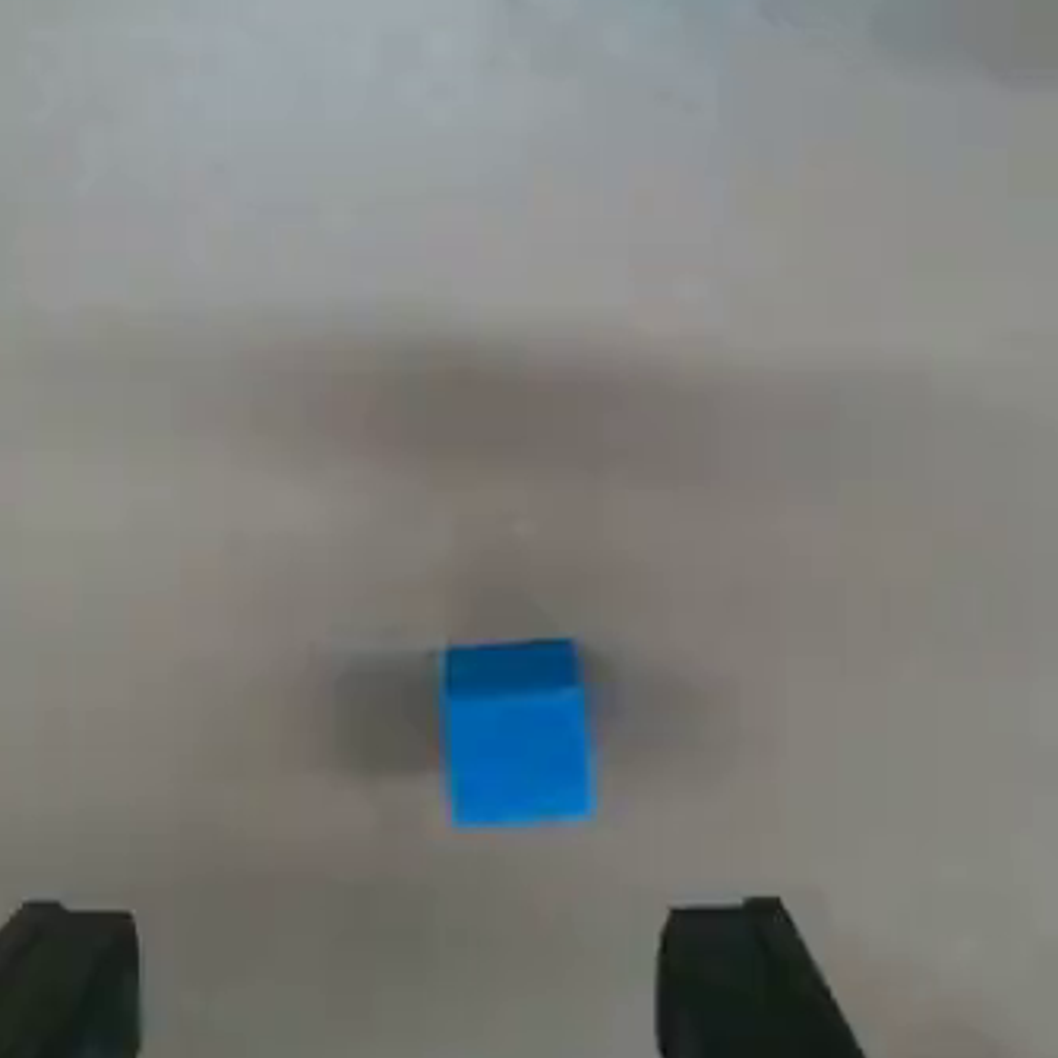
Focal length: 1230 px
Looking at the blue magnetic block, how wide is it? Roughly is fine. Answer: Something like 35 mm.
